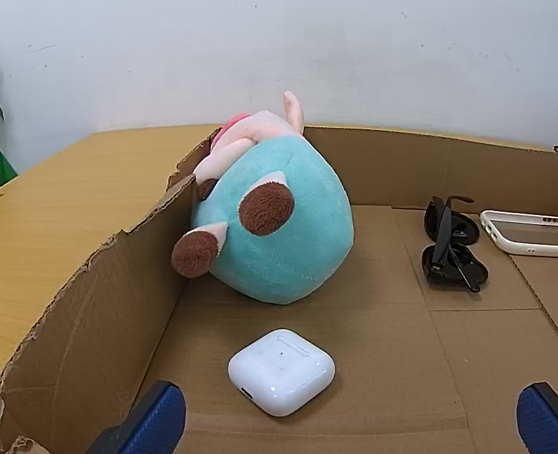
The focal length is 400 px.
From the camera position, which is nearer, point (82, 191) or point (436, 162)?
point (436, 162)

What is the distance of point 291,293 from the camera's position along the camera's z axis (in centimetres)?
23.6

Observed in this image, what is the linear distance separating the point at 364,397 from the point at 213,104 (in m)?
0.789

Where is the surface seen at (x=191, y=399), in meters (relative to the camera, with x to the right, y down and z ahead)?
(-0.047, 0.086, 0.187)

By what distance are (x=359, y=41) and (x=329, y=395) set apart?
30.20 inches

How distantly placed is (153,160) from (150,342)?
45.9 centimetres

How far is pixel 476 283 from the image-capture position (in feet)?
0.874

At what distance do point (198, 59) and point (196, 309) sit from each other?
71.4 cm

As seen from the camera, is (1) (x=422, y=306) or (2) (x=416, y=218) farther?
(2) (x=416, y=218)

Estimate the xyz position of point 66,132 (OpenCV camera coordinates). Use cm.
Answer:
(-55.6, -25.0, 90.7)

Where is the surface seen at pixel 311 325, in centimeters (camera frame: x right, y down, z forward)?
(1.9, 6.0, 23.8)

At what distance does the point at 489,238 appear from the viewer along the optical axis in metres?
0.339

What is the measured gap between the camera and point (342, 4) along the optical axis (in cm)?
73.8

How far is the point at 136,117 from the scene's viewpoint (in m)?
0.884

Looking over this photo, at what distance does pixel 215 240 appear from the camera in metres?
0.200

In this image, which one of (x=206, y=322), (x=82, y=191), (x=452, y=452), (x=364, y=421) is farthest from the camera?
(x=82, y=191)

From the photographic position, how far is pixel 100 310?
17.1 centimetres

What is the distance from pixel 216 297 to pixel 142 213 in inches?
7.93

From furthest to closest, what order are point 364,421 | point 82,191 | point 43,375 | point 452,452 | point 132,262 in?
point 82,191
point 132,262
point 364,421
point 452,452
point 43,375

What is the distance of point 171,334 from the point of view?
0.233 meters

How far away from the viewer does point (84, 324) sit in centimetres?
15.7

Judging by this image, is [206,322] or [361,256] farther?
[361,256]

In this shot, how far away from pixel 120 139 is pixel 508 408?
0.813 metres
